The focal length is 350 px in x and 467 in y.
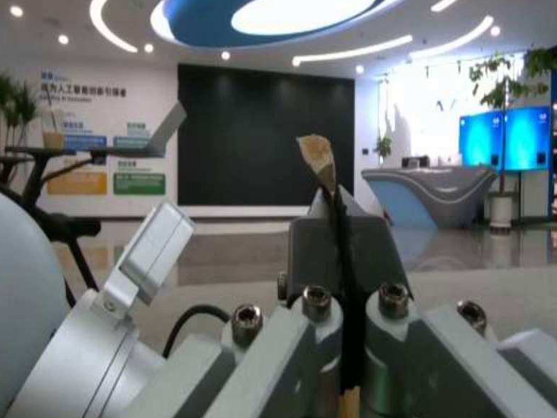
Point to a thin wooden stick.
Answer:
(318, 155)

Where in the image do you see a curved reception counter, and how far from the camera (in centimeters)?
(426, 191), 504.8 centimeters

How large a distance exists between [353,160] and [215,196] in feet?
8.569

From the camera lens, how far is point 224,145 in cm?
639.0

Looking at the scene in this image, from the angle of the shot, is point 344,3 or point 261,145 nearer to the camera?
point 344,3

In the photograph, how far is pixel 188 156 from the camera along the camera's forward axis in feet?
21.025

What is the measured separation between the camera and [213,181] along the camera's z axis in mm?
6322

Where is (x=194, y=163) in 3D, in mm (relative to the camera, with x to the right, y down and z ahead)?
(-1498, -619, 6381)

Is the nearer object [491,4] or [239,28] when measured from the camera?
[491,4]

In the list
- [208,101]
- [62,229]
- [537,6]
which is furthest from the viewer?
[208,101]

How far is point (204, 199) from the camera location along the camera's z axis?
20.772 feet

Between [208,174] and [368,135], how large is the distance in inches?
119.22

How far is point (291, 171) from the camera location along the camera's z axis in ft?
21.262

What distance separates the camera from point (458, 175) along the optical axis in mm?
4967

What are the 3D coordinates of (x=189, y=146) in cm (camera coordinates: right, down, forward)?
(-159.8, -85.7, 642.1)

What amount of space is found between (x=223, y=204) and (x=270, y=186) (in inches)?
35.03

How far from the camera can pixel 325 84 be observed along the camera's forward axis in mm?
6487

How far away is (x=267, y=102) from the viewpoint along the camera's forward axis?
6392 mm

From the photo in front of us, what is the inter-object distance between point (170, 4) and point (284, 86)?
2.160 metres
